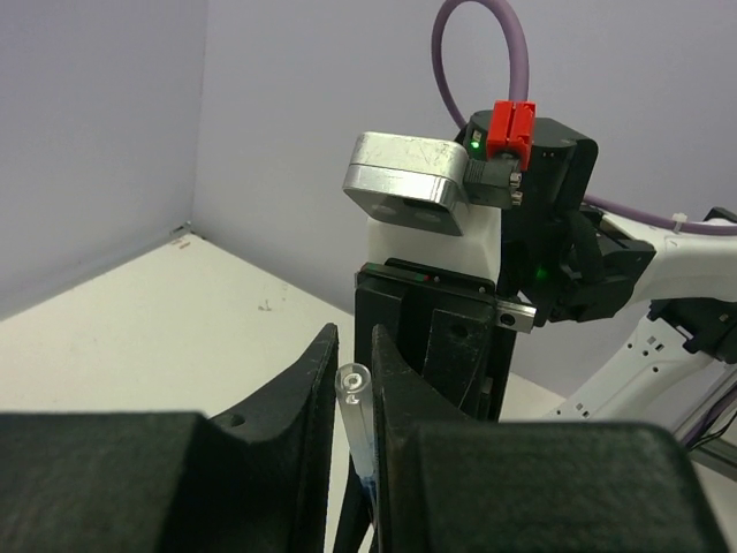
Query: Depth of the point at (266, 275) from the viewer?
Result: Roughly 903 millimeters.
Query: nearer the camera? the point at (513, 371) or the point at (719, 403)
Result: The point at (719, 403).
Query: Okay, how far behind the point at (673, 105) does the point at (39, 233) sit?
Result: Roughly 89 millimeters.
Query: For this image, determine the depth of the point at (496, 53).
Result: Roughly 645 millimeters.
